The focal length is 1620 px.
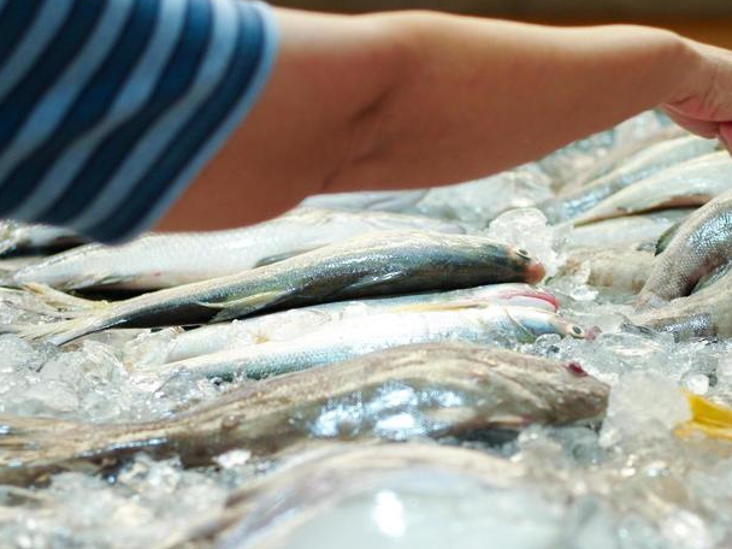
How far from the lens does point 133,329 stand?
2383 millimetres

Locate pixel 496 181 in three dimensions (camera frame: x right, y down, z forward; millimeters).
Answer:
(245, -175, 3051)

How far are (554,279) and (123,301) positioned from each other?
0.68 metres

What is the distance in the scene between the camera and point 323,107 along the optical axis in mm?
1567

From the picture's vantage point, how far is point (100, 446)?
1873mm

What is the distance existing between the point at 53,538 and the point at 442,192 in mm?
1435

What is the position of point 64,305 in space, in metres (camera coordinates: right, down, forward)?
(-0.46, 0.05, 2.51)

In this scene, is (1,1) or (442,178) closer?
(1,1)

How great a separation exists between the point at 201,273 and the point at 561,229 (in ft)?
2.18

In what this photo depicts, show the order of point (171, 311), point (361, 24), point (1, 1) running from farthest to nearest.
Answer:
point (171, 311), point (361, 24), point (1, 1)

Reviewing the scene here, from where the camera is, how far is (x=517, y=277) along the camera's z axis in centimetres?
245

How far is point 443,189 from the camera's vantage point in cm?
298

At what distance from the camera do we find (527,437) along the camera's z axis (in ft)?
6.05

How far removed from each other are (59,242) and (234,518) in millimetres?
1222

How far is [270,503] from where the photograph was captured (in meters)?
1.62

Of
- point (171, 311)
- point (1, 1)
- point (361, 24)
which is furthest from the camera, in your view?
point (171, 311)

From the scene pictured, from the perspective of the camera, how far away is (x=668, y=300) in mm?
2446

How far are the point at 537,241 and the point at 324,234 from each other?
36cm

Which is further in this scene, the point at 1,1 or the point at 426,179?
the point at 426,179

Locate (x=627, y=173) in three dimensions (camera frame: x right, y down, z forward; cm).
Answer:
(48, -18, 296)

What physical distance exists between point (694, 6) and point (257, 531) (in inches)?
167

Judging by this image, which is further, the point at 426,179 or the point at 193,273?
the point at 193,273

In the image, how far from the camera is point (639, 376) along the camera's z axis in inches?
78.9
